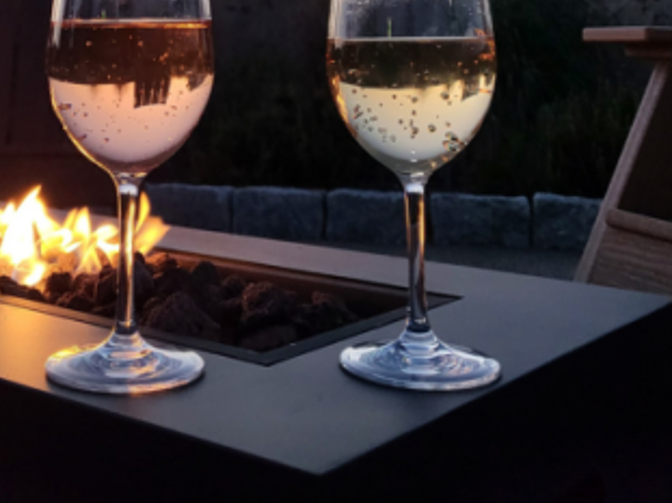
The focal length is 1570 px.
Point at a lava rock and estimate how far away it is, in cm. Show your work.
Position in the image: (182, 318)
Endpoints: (152, 309), (219, 329)
Apparent span = √((219 - 152)² + (329 - 309)²) = 70 px
Actual span ≈ 4.3 cm
Distance = focal length · actual span / apparent span = 1570 · 4.3 / 70 = 96.4 cm
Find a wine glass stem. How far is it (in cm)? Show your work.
Position in the image: (126, 253)
Endpoints: (124, 333), (128, 175)
Apparent span = √((128 - 124)² + (333 - 175)²) = 158 px
Actual span ≈ 8.1 cm
Distance = focal length · actual span / apparent span = 1570 · 8.1 / 158 = 80.5 cm
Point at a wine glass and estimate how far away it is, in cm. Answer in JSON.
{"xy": [130, 106], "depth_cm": 78.1}
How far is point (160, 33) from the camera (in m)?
0.783
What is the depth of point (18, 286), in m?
1.078
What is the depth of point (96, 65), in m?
0.782
